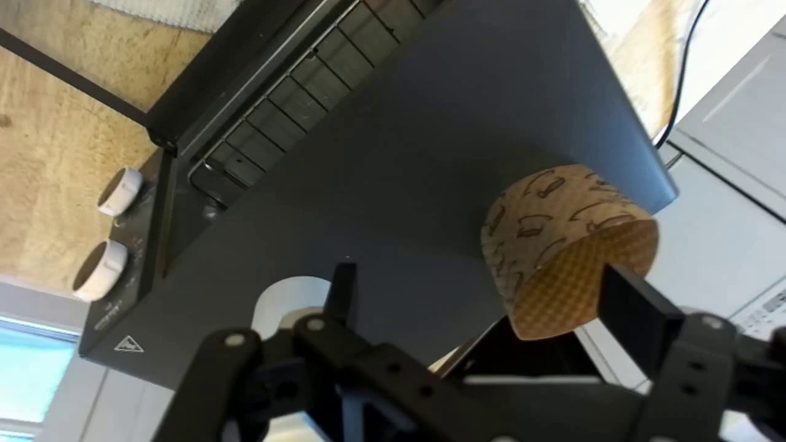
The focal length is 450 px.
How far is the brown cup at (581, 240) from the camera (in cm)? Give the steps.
Actual size ≈ 8.4 cm
Endpoints: (492, 276), (650, 214)
Apparent size = √((650 − 492)² + (276 − 214)²) = 170 px
Depth = focal length × actual size / apparent size = 450 × 8.4 / 170 = 22.2 cm
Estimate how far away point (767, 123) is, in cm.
112.6
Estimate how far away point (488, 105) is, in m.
0.228
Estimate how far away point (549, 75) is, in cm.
22.4
